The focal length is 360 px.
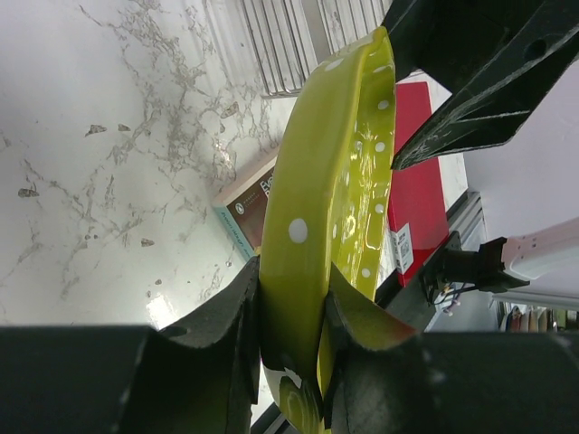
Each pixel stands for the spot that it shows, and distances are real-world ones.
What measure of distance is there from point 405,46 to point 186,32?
0.197 metres

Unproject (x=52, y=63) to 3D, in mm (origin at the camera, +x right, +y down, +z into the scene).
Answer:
(-163, -104, 236)

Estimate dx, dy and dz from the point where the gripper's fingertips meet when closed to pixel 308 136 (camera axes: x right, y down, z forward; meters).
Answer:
(0.006, -0.043, -0.044)

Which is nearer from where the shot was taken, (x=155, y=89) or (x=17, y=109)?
(x=17, y=109)

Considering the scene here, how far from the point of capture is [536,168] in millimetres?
810

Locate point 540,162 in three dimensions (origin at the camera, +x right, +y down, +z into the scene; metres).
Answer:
(0.561, -0.128, 0.800)

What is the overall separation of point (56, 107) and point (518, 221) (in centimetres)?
97.2

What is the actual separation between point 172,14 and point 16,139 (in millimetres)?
163

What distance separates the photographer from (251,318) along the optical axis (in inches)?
3.77

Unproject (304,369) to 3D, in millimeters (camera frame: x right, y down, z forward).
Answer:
(3, 43, 101)

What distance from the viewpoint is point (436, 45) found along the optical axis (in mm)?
227

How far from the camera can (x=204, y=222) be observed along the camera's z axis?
32.0cm

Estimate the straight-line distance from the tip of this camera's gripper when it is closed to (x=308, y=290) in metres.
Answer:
0.052

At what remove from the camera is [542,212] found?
2.757ft

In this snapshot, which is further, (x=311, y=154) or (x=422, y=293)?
(x=422, y=293)

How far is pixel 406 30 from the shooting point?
204mm

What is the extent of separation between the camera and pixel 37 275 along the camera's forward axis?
229 mm

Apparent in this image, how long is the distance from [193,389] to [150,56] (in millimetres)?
298

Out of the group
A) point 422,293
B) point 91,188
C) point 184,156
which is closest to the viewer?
point 91,188

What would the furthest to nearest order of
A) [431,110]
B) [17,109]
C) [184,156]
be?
[431,110] > [184,156] > [17,109]

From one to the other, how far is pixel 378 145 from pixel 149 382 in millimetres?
181

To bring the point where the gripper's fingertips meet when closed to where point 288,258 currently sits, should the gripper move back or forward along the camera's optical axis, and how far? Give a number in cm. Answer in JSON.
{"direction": "back", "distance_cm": 5.0}

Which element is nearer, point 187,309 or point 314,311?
point 314,311

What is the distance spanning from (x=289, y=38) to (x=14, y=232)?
0.329m

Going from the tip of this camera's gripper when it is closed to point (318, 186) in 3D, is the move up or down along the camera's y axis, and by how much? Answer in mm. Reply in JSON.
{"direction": "up", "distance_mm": 27}

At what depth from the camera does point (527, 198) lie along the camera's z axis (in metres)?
0.847

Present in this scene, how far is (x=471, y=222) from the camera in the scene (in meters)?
0.858
